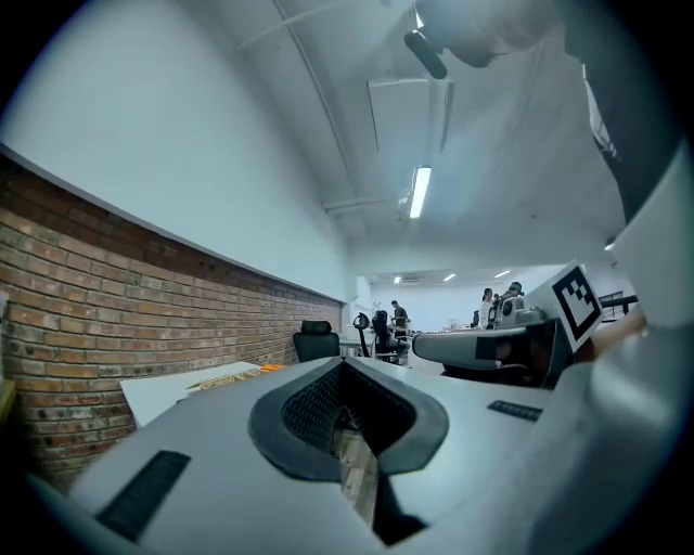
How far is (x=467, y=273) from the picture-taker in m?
4.411

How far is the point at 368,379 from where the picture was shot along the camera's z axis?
0.077m

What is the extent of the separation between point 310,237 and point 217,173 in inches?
51.16

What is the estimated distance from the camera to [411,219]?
3352 mm

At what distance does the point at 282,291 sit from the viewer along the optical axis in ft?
5.152

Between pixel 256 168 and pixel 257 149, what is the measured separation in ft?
0.599

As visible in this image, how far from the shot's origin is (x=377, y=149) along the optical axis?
1795mm

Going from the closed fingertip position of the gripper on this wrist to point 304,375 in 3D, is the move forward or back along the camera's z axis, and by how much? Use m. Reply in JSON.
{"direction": "back", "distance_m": 0.028}

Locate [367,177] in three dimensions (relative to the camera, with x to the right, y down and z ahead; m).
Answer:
(0.354, -1.569, 2.289)

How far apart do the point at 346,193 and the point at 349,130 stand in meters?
1.061

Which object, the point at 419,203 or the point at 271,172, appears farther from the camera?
the point at 419,203

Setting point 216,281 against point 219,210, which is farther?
point 216,281

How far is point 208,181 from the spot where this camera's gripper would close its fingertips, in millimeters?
1097

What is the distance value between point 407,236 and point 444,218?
93.3cm

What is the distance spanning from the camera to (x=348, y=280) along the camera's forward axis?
3.706m

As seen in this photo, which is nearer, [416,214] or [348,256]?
[416,214]

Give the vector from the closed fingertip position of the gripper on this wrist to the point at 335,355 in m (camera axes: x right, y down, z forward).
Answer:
(-0.100, 0.770, 1.536)

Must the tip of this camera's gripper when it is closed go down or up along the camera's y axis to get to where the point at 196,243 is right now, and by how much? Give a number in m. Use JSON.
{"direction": "up", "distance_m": 0.225}

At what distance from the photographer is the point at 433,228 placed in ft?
11.344

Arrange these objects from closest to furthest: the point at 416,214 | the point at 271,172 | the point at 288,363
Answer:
the point at 271,172 → the point at 288,363 → the point at 416,214

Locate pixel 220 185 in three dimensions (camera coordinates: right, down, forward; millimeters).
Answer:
(-720, -539, 744)

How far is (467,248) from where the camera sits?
3.178 metres

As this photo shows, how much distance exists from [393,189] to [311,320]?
7.969 ft

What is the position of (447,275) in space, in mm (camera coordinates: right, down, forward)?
(3192, -67, 4575)

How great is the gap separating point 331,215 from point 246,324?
2.301 m

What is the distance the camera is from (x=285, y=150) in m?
1.381

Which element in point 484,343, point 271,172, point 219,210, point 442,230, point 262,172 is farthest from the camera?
point 442,230
